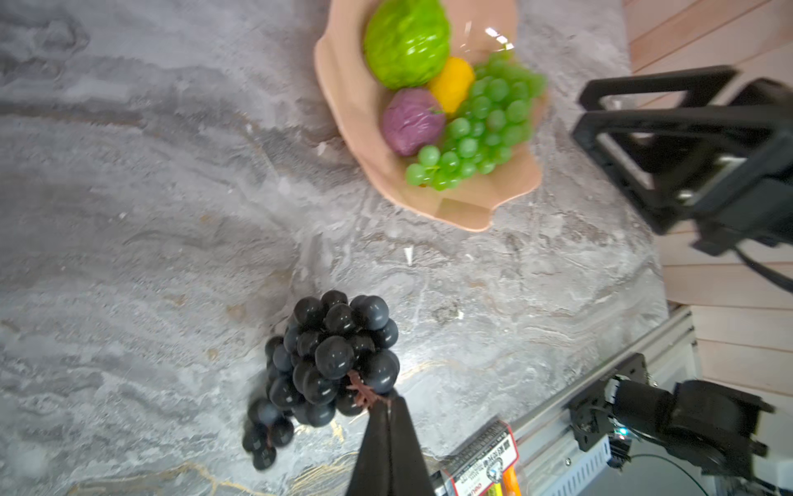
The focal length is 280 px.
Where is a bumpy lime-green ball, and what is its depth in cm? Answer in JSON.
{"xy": [406, 40], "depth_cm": 22.4}
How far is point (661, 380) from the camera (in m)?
0.509
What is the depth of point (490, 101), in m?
0.266
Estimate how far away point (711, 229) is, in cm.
15.5
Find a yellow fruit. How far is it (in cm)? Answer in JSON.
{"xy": [450, 85], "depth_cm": 27.4}
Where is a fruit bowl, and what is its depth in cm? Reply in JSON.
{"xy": [356, 97], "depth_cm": 25.6}
